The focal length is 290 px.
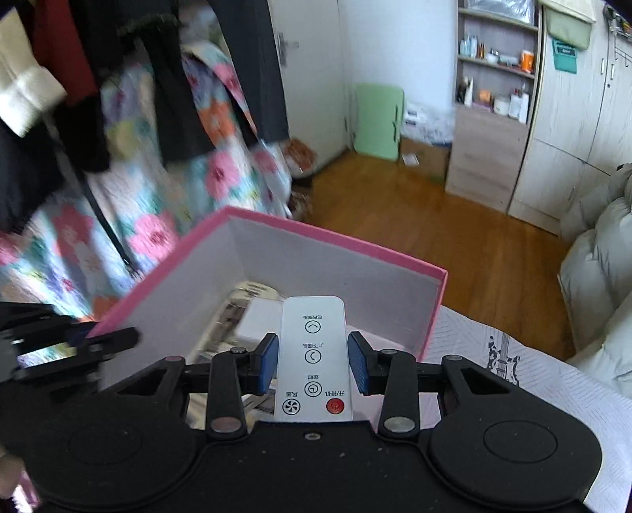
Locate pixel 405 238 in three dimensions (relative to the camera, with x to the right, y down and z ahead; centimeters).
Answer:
(47.1, -18.2, 145.2)

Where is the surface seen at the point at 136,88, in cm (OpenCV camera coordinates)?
(-46.3, -48.8, 55.3)

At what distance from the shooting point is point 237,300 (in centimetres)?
29.2

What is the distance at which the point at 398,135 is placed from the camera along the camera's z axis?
1945 millimetres

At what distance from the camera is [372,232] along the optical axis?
150.4 cm

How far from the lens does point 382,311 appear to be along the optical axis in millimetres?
244

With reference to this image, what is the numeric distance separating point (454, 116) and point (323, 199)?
0.96 m

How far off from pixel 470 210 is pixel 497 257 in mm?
417

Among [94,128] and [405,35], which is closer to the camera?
[94,128]

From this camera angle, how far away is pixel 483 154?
1.42 m

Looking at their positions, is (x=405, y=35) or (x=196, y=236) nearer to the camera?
(x=196, y=236)

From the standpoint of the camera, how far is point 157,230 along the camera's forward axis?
716 millimetres

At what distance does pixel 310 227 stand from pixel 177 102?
74.0 cm

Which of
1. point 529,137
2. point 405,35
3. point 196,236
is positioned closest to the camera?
point 196,236

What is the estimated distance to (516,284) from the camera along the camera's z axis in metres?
1.18

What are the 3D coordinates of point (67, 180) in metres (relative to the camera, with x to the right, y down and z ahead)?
(-0.578, -0.222, 0.487)

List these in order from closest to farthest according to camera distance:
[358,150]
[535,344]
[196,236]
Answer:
[196,236] → [535,344] → [358,150]

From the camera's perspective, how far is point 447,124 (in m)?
1.55

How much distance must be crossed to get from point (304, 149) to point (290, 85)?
1.313ft

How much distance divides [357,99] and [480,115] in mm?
990

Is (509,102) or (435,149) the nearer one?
(509,102)

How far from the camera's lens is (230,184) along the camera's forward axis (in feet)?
3.14

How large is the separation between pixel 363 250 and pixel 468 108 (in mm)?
1654
